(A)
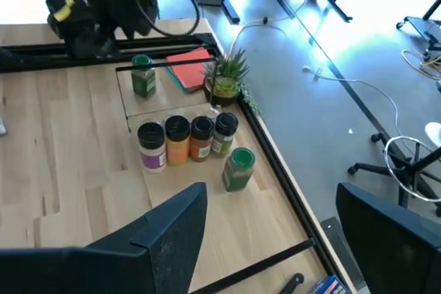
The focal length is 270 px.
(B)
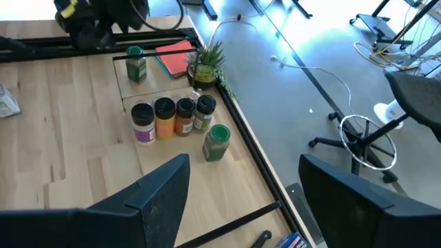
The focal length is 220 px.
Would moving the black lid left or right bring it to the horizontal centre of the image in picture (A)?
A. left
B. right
B
